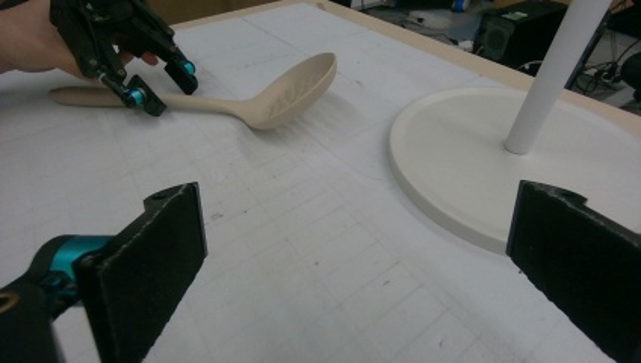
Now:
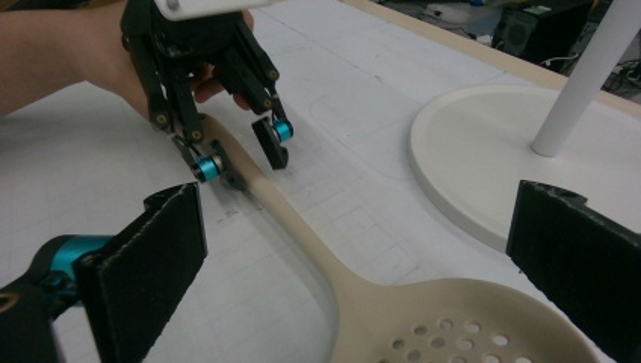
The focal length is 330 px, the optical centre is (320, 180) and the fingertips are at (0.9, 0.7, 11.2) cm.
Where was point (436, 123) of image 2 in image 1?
[414, 124]
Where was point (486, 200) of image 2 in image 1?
[463, 198]
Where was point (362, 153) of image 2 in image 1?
[343, 155]
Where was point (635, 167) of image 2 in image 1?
[601, 162]
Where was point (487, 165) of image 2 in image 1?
[464, 164]
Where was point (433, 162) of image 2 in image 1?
[411, 162]
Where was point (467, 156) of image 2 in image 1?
[445, 156]
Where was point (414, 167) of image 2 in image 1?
[394, 167]
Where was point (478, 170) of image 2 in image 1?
[455, 169]
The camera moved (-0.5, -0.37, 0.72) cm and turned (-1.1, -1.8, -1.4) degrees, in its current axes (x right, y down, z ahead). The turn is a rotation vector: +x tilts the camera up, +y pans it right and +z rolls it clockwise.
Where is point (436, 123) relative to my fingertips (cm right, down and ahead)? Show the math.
Match in image 1: (414, 124)
Lens distortion: small
Without the rotation = (414, 124) rotated by (1.1, 1.8, 1.4) degrees = (427, 119)
Disparity in x = 427 − 436 = -9 px, too small to triangulate
Depth ≈ 28.5 cm
Right of the camera = (x − centre x) × depth / focal length = (436 − 320) × 28.5 / 330 = 10.0 cm
Down from the camera = (y − centre y) × depth / focal length = (123 − 180) × 28.5 / 330 = -4.9 cm
Offset = (right, down, depth) − fingertips = (10.0, -4.9, 28.5) − (0.9, 0.7, 11.2) = (9.1, -5.6, 17.3) cm
Between the fingers? no
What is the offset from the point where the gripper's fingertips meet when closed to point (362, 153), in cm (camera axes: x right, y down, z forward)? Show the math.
Match in image 1: (343, 155)
Lens distortion: small
Without the rotation = (343, 155) rotated by (1.1, 1.8, 1.4) degrees = (354, 149)
Disparity in x = 354 − 362 = -8 px, too small to triangulate
Depth ≈ 27.8 cm
Right of the camera = (x − centre x) × depth / focal length = (362 − 320) × 27.8 / 330 = 3.5 cm
Down from the camera = (y − centre y) × depth / focal length = (153 − 180) × 27.8 / 330 = -2.3 cm
Offset = (right, down, depth) − fingertips = (3.5, -2.3, 27.8) − (0.9, 0.7, 11.2) = (2.6, -3.0, 16.6) cm
Between the fingers? no
